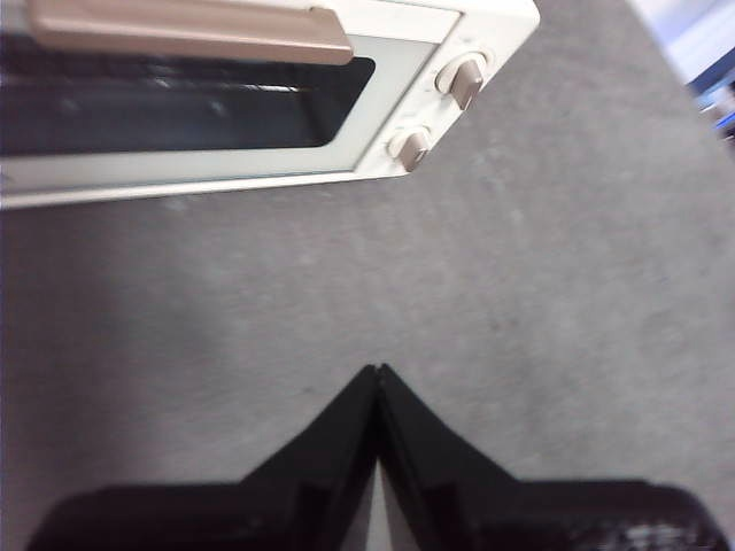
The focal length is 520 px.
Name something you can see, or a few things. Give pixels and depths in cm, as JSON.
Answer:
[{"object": "oven", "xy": [231, 103], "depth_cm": 31.4}]

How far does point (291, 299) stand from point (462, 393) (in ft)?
0.535

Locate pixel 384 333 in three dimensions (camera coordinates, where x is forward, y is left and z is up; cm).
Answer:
(42.7, -0.6, -4.7)

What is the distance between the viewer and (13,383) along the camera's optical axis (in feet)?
0.994

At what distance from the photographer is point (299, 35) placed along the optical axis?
244 mm

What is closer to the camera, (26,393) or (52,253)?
(26,393)

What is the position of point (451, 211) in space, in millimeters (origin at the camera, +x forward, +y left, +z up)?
(522, -76, 65)

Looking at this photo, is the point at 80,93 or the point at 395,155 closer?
the point at 80,93

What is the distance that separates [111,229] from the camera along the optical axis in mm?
366

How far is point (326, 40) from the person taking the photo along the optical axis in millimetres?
249

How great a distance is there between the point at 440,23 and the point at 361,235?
0.662 ft

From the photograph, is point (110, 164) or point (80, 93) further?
point (110, 164)

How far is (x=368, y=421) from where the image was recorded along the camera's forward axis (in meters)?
0.103

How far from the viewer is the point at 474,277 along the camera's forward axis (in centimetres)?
49.8

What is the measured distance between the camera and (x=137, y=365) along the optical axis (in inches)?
13.24

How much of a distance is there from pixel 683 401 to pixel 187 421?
496 millimetres

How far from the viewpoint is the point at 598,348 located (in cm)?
53.1

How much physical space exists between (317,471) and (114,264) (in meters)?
0.325
